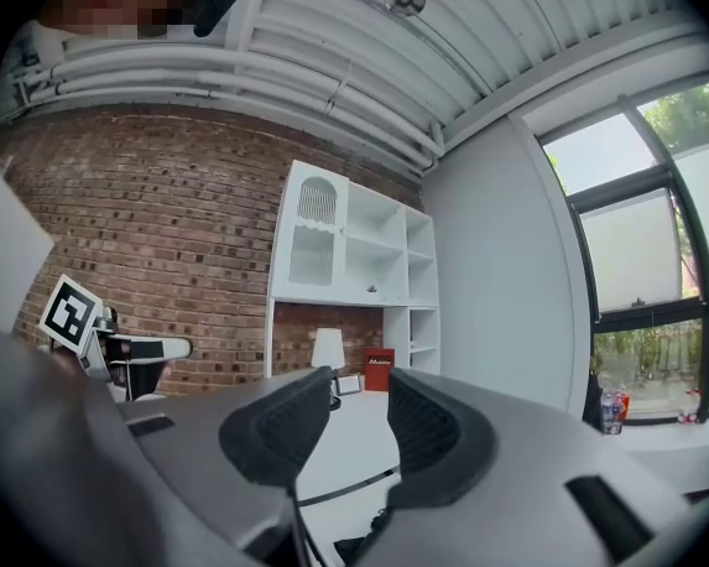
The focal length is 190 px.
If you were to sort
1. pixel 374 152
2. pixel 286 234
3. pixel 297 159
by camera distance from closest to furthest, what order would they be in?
pixel 286 234 → pixel 297 159 → pixel 374 152

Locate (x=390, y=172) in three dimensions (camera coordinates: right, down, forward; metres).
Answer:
(0.349, -1.084, 1.639)

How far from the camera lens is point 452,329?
4.483 ft

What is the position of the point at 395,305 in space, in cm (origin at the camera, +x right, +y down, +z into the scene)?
(22.5, 12.1, 101.6)

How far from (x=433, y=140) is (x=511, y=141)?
0.718 m

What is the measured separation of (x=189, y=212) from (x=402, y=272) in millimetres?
1278

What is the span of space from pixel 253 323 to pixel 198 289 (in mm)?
338

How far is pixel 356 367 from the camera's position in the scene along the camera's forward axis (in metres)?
1.176

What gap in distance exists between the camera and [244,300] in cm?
91.2

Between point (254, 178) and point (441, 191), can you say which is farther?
point (441, 191)

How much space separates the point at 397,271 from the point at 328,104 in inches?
49.37

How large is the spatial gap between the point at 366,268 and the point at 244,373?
95.3cm

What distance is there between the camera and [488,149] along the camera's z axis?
3.759ft

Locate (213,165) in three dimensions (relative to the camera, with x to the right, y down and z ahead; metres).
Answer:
(-0.883, -0.724, 0.878)

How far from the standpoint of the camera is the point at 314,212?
0.822 metres

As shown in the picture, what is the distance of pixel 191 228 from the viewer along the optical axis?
2.643ft

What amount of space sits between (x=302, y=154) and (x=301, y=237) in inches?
34.71

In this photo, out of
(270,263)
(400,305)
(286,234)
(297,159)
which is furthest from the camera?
(297,159)

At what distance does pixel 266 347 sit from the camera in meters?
0.673

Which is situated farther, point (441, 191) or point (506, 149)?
point (441, 191)

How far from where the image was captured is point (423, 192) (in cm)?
177.4

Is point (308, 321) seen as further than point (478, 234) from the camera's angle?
No

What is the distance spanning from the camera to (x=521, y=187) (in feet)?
3.104
